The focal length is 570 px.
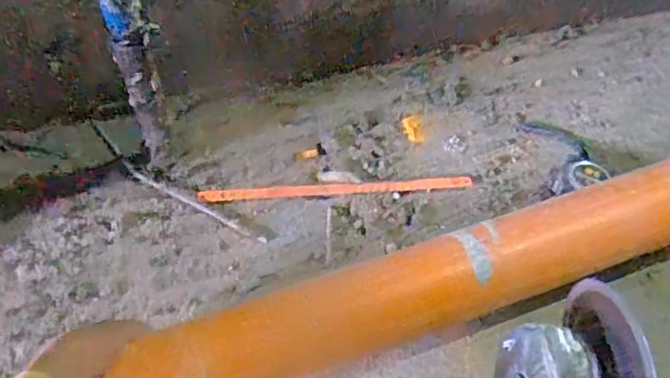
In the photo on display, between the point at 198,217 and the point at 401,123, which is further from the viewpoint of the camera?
the point at 401,123

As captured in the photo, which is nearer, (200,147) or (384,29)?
(200,147)

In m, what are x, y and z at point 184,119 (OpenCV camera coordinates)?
(-0.175, -0.081, 0.667)

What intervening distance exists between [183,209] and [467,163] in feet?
1.13

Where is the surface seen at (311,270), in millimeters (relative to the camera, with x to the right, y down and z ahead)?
(-24, 85, 603)

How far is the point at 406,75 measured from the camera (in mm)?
749

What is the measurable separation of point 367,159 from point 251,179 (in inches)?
5.63

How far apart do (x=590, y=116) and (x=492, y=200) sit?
0.650 ft

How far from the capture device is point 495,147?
0.72 meters

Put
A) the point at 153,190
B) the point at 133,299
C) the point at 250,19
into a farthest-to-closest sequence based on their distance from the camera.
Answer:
the point at 250,19 → the point at 153,190 → the point at 133,299

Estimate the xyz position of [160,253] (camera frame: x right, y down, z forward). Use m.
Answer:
(-0.180, 0.066, 0.594)

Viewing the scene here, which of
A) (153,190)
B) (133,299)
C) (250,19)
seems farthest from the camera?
(250,19)

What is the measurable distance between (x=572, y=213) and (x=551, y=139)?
17.6 centimetres

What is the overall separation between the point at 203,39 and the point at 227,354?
0.37 m

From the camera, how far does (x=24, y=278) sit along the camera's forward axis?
22.26 inches

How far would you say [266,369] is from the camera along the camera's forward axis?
496 mm

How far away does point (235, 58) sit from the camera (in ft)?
2.27

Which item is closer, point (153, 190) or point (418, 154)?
point (153, 190)

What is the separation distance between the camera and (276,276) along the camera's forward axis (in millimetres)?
589

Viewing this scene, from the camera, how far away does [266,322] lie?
50.7 centimetres

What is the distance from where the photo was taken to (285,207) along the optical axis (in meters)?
0.63

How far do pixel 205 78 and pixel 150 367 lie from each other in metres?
0.36

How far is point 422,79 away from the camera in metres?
0.75
